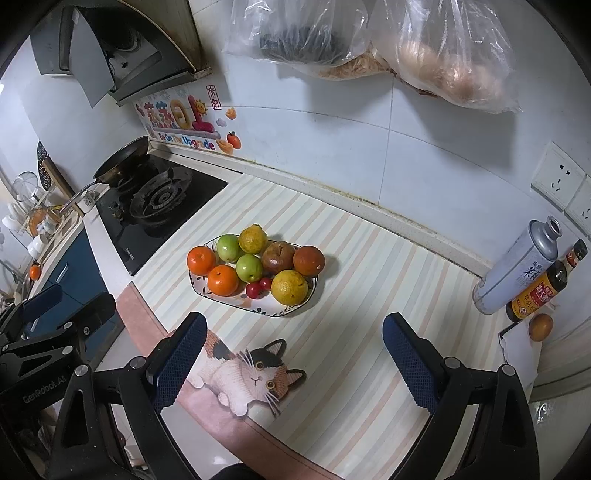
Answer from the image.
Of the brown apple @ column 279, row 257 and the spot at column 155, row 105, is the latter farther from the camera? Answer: yes
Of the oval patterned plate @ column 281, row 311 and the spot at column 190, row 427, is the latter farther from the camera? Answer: yes
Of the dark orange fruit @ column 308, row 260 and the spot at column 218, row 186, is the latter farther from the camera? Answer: yes
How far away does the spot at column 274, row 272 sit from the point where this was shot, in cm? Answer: 42cm
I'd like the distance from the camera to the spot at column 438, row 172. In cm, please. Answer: 32cm
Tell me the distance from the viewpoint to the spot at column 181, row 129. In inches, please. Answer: 29in
